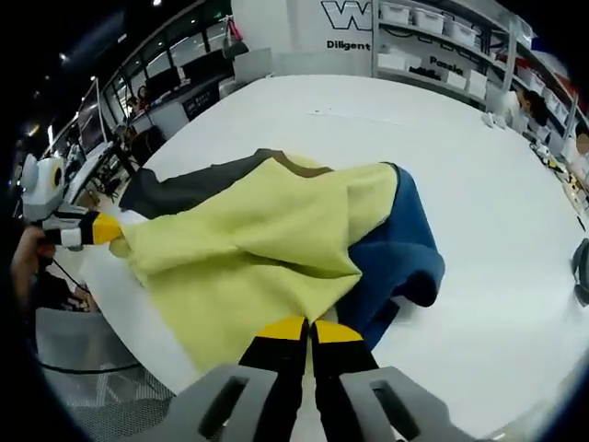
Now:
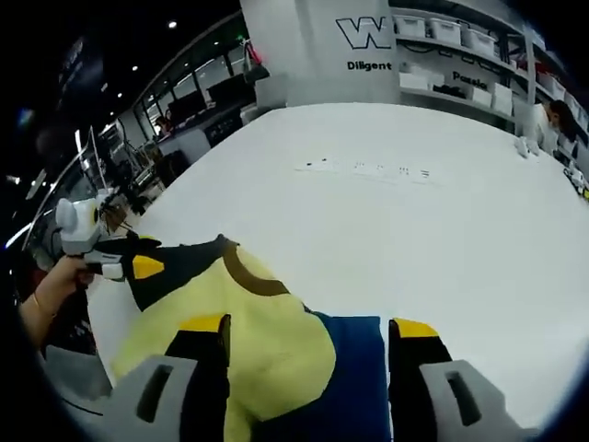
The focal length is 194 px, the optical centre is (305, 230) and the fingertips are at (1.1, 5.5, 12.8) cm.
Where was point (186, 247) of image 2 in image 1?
[219, 165]
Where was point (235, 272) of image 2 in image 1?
[288, 165]
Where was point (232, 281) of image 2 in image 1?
[288, 172]
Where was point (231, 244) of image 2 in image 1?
[276, 151]
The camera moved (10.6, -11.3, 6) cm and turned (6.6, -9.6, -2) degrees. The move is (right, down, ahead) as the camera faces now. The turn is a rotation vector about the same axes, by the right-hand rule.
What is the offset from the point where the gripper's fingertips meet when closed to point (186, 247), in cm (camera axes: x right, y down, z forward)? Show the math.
Same point in image 1: (219, 165)
Lens distortion: too large to triangulate
Estimated depth ~ 28.5 cm
Right of the camera ~ -20.4 cm
Down from the camera ~ 2.8 cm
Offset = (right, down, depth) - fingertips = (-20.4, 2.8, 28.5) - (1.1, 5.5, 12.8) = (-21.5, -2.7, 15.7) cm
Between the fingers? no
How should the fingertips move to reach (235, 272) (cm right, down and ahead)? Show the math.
Same point in image 1: (288, 165)
Lens distortion: small
Corrected for the turn = (288, 165) rotated by (-6.6, 9.6, 2) degrees = (322, 189)
Shift in x = 322 - 235 = 87 px
Pixels from centre = 322 - 305 = 17 px
Depth = (focal length * move right - pixels from centre * move ahead) / shift = (194 * 10.6 - 17 * 6) / 87 = (2056.4 - 102) / 87 = 1954.4 / 87 = 22.5 cm
Right of the camera ~ -8.7 cm
Down from the camera ~ 5.1 cm
Offset = (right, down, depth) - fingertips = (-8.7, 5.1, 22.5) - (1.1, 5.5, 12.8) = (-9.8, -0.4, 9.7) cm
Between the fingers? no
